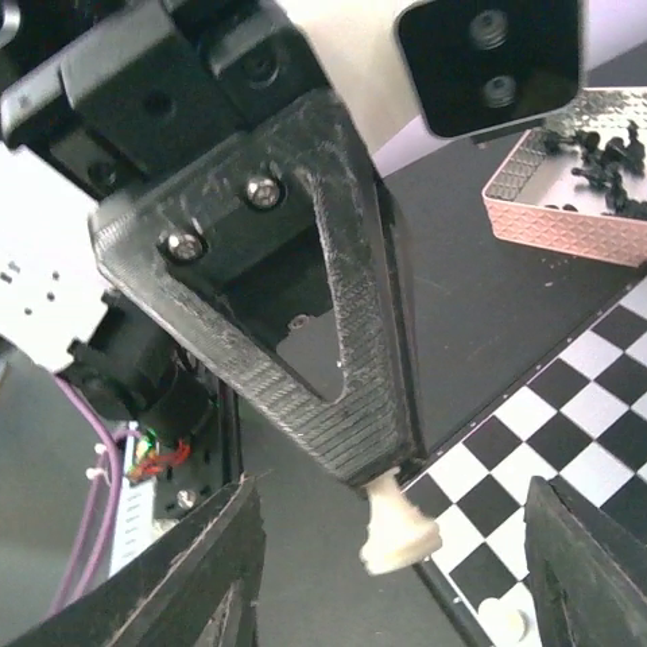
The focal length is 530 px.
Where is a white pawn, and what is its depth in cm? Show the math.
Pixel: (403, 538)
Endpoints: (366, 486), (412, 564)
Apparent size = sqrt((412 - 366)^2 + (564 - 486)^2) = 91 px
Actual size: about 1.6 cm
Depth = focal length * actual size / apparent size = 530 * 1.6 / 91 = 9.3 cm
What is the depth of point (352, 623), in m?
0.341
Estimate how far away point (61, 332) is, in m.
0.380
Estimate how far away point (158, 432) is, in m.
0.470
